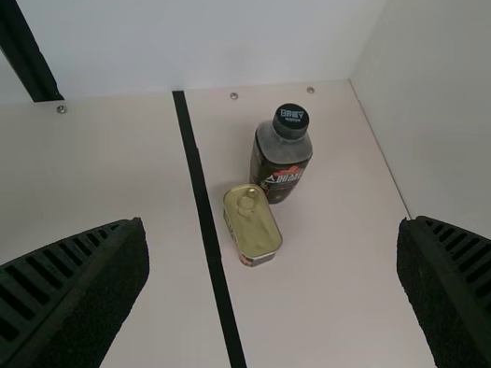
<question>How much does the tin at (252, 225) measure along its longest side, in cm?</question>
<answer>10.7 cm.</answer>
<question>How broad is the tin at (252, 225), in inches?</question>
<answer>2.3 in.</answer>
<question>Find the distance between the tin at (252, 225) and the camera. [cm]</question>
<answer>47.5 cm.</answer>
